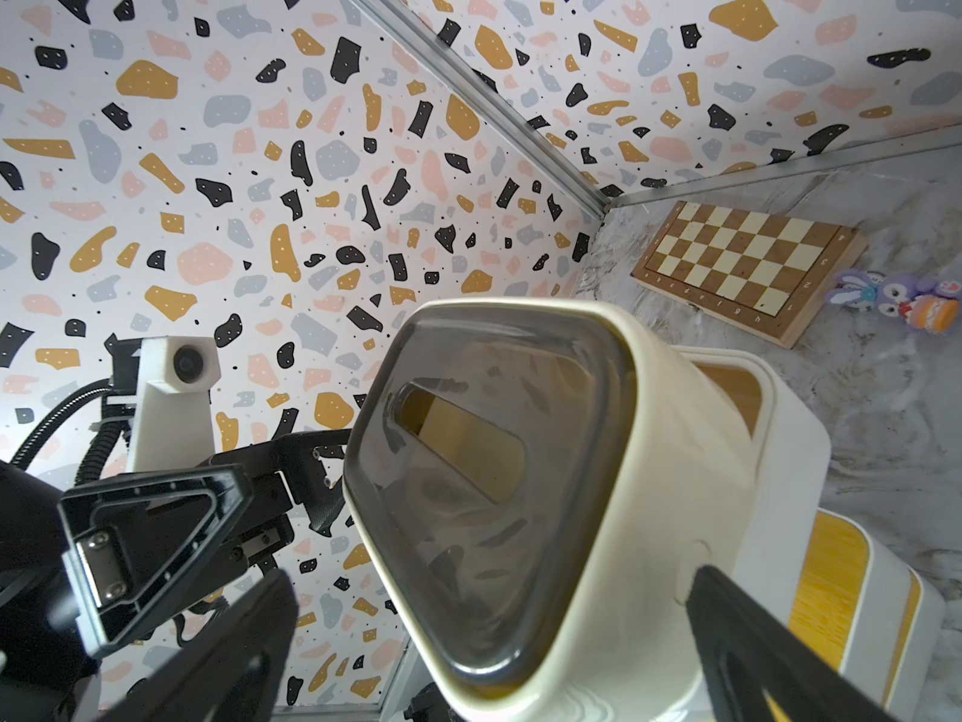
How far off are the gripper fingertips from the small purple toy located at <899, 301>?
44.1 centimeters

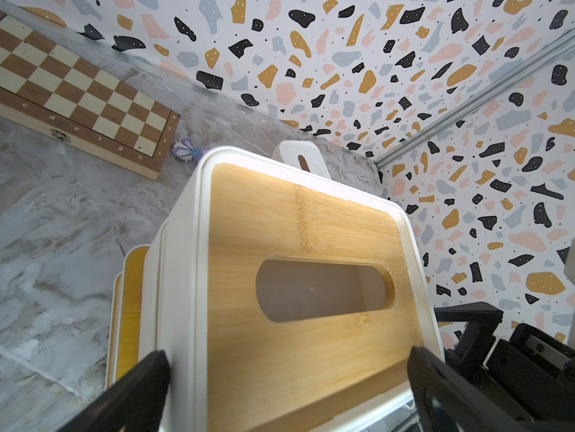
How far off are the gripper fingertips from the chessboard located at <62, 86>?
44.5 centimeters

